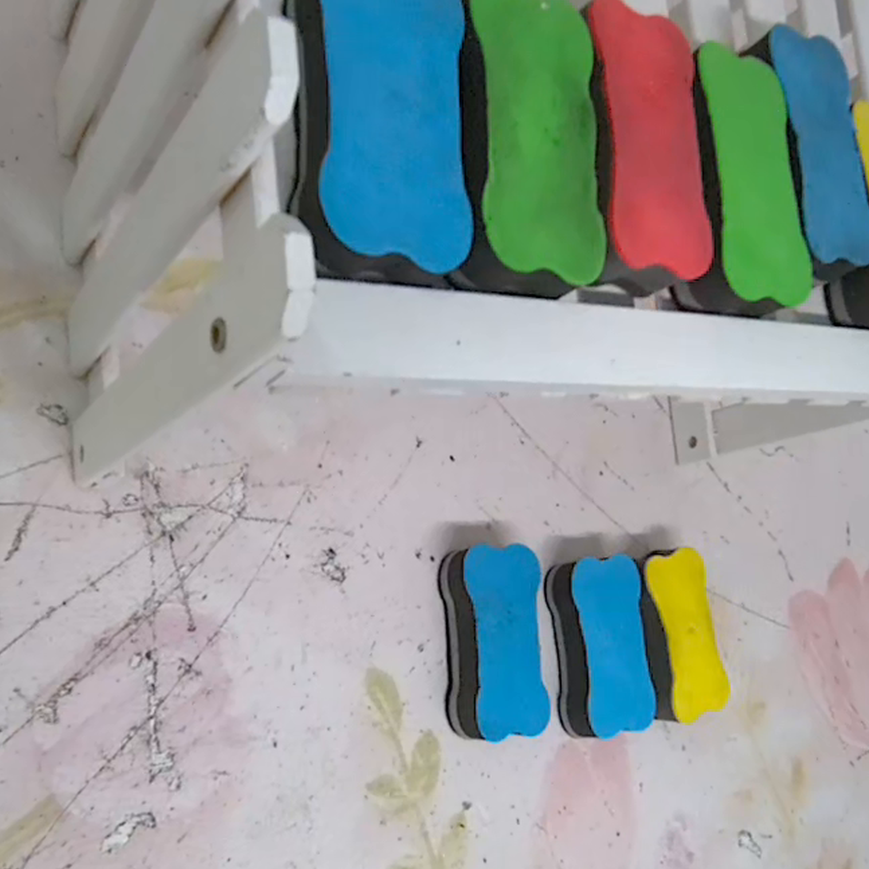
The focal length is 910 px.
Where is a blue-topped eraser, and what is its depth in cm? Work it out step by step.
Pixel: (838, 220)
Edge pixels: (802, 33), (849, 269)
Apparent size = √((849 - 802)² + (269 - 33)²) = 241 px
Real size ≈ 7.1 cm
Distance = focal length × real size / apparent size = 910 × 7.1 / 241 = 26.8 cm
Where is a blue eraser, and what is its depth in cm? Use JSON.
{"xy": [488, 579], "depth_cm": 35.8}
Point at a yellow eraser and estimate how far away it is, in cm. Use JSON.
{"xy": [695, 685], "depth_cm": 40.5}
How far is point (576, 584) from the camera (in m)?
0.381
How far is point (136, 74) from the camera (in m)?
0.228
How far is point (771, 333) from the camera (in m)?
0.268
